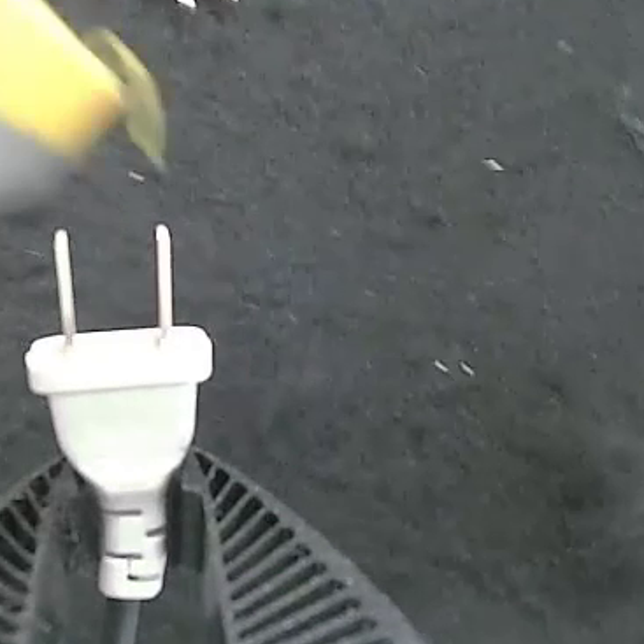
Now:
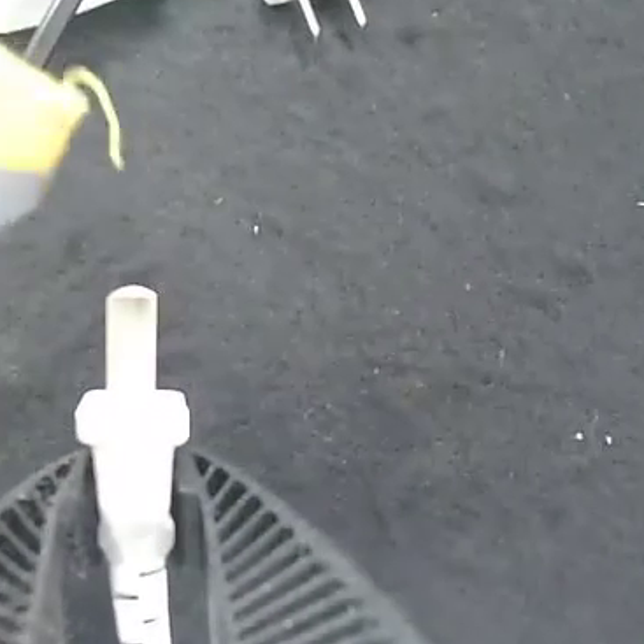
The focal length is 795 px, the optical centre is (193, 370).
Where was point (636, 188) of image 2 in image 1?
[484, 150]
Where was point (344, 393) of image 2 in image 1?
[222, 324]
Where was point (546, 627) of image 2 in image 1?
[412, 531]
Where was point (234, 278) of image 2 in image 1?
[117, 221]
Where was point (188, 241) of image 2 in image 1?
[73, 187]
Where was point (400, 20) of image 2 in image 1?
[266, 0]
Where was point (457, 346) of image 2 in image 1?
[325, 283]
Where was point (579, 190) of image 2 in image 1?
[433, 150]
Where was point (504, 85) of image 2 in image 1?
[363, 59]
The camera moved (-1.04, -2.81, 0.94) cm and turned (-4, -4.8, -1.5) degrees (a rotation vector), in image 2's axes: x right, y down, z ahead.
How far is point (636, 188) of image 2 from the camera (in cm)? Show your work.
In image 1: (484, 150)
Lens distortion: small
With the camera's turn undone = (484, 150) rotated by (4, 4.8, 1.5) degrees = (577, 89)
Parallax in y = 89 - 188 = -99 px
Pixels from centre = 89 - 370 = -281 px
Depth = (focal length * move down - pixels from centre * move ahead) / parallax = (795 * (-2.81) - (-281) * 0.94) / (-99) = (-2233.95 - (-264.14)) / (-99) = -1969.81 / (-99) = 19.9 cm
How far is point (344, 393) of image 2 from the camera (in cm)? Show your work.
In image 1: (222, 324)
Lens distortion: small
With the camera's turn undone = (222, 324) rotated by (4, 4.8, 1.5) degrees = (291, 269)
Parallax in y = 269 - 393 = -124 px
Pixels from centre = 269 - 370 = -101 px
Depth = (focal length * move down - pixels from centre * move ahead) / parallax = (795 * (-2.81) - (-101) * 0.94) / (-124) = (-2233.95 - (-94.94)) / (-124) = -2139.01 / (-124) = 17.3 cm
